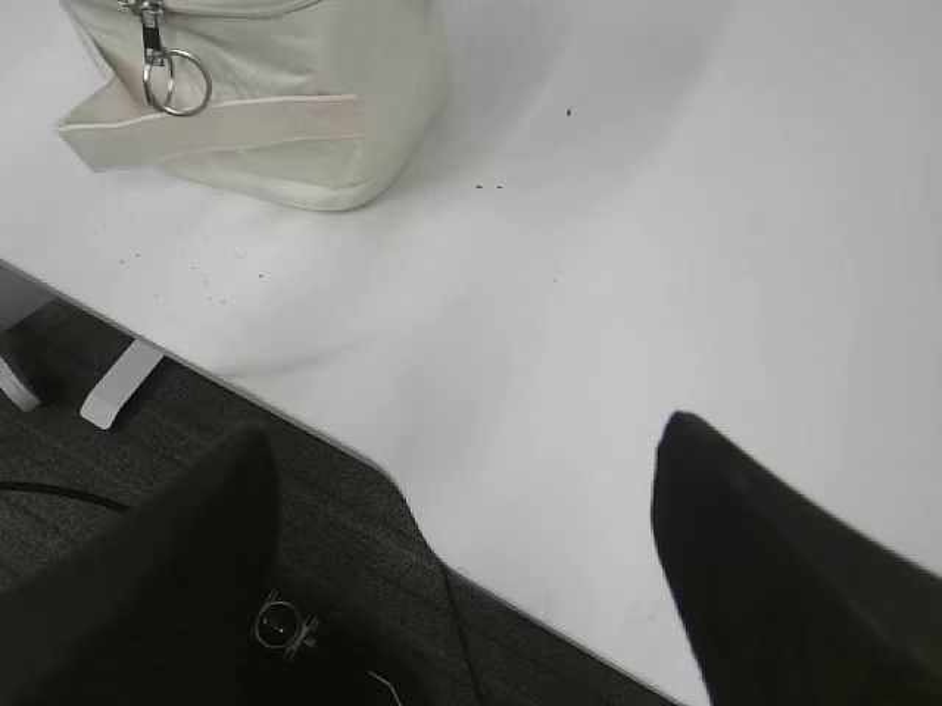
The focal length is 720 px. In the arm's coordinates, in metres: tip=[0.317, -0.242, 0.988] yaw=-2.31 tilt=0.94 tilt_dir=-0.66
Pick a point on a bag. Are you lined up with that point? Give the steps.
Bag: at (289, 102)
Where the gripper would land if it went straight down: (511, 624)
Offset right in the picture ≈ -0.089 m
Offset up in the picture ≈ 0.210 m
Picture right, in the arm's axes = (cos(yaw), sin(yaw)) = (cos(-2.31), sin(-2.31)) = (-0.674, -0.739)
Picture up, in the arm's axes = (-sin(yaw), cos(yaw)) = (0.739, -0.674)
Move = offset right · picture right + offset up · picture up = -0.089 · (-0.674, -0.739) + 0.210 · (0.739, -0.674) = (0.215, -0.076) m
Target = tip + move = (0.317, -0.242) + (0.215, -0.076) = (0.532, -0.318) m
Length of the move = √(0.215² + (-0.076)²) = 0.228 m
Lined up (within 0.02 m)? 0.228 ≥ 0.02, so no
